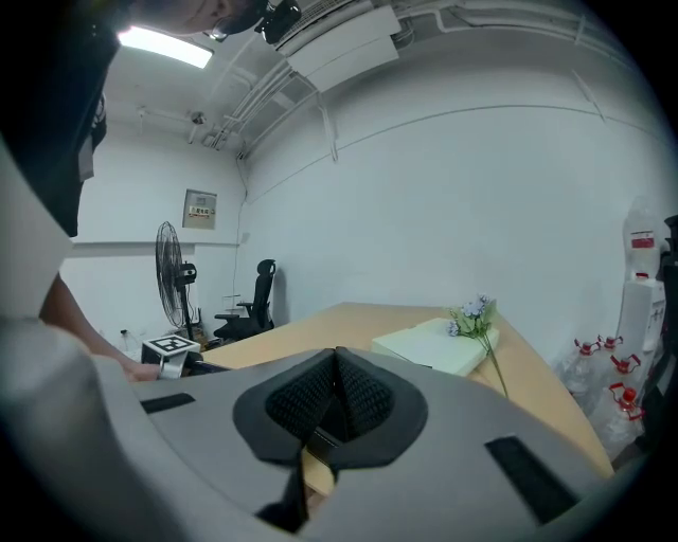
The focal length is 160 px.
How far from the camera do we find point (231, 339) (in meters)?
1.48

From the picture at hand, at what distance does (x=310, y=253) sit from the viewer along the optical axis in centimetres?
151.6

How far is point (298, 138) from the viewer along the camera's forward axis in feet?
5.25

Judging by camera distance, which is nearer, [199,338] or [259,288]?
[259,288]

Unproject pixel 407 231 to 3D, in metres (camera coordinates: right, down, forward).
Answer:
(0.474, -0.238, 1.008)

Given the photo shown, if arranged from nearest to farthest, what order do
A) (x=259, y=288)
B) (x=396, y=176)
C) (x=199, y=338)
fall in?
(x=396, y=176)
(x=259, y=288)
(x=199, y=338)

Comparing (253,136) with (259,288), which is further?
(253,136)

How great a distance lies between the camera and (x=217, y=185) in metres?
1.98

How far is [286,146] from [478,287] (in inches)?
95.64

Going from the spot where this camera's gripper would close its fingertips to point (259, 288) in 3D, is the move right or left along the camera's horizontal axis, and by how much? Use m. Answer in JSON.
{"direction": "left", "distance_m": 0.794}

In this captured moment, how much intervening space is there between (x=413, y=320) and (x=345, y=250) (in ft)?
2.50

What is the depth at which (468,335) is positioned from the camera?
1.106ft

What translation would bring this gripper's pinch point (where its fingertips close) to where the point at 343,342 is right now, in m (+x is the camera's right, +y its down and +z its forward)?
(0.034, 0.227, 0.453)

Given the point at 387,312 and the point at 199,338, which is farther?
the point at 199,338

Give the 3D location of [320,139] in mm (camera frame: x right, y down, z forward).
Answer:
(-167, -1331, 1406)

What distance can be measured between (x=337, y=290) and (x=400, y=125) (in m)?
1.45

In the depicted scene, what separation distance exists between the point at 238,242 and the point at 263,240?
65.3cm

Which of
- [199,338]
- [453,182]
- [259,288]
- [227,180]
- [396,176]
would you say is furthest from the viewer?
[227,180]

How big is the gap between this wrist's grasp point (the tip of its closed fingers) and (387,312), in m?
0.87

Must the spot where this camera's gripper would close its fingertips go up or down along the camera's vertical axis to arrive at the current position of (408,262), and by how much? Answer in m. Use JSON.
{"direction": "up", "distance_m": 0.085}

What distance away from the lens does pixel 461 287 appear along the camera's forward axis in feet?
2.71

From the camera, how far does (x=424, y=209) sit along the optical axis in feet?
3.07

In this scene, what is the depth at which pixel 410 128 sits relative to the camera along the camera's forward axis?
919mm

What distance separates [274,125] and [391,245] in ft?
7.26

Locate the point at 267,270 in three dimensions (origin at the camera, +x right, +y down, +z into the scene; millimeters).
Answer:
(-715, 38, 1585)

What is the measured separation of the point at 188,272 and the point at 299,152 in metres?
1.65

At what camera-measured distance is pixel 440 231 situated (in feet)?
2.91
